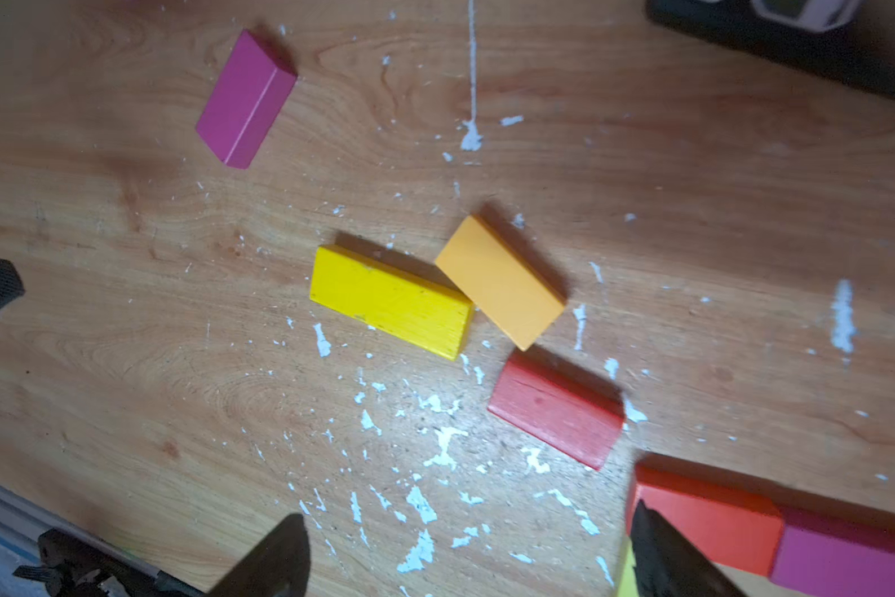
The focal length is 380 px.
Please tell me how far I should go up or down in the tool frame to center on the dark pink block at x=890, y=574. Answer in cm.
6.6 cm down
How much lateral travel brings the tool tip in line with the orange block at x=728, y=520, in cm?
11.2 cm to the right
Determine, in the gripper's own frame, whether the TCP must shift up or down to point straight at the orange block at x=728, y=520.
Down
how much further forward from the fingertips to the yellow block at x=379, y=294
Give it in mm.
122 mm
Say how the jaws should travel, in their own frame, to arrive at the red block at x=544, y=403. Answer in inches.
1.3 in to the right, 1.1 in down, 3.3 in forward
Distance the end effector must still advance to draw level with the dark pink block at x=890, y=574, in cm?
3.2 cm
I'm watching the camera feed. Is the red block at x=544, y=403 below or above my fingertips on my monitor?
Above
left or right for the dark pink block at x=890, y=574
Right
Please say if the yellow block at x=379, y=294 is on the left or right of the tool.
Left
